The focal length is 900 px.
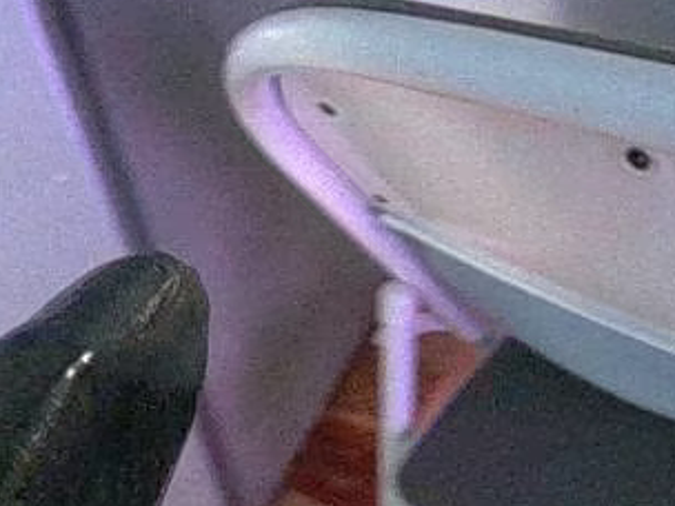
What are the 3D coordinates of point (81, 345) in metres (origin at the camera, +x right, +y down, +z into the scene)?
(-0.021, 0.008, 0.078)

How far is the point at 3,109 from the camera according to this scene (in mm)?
494

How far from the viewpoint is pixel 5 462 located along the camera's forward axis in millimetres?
66

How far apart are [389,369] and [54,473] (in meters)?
0.49

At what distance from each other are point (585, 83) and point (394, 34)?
74 mm

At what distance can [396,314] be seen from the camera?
1.759ft

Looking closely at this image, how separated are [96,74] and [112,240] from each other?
0.10 metres

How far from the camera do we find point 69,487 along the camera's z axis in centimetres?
7.0

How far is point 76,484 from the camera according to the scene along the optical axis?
0.07 m

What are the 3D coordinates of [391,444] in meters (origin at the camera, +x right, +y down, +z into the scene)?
(0.035, 0.121, 0.571)

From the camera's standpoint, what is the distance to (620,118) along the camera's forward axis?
26.6 cm

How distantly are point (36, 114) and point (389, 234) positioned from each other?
203mm

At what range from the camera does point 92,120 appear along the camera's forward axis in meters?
0.53

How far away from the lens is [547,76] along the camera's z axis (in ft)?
0.91

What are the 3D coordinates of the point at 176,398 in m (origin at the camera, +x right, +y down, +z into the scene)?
(-0.016, 0.015, 0.094)

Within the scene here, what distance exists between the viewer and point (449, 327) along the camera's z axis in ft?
1.85
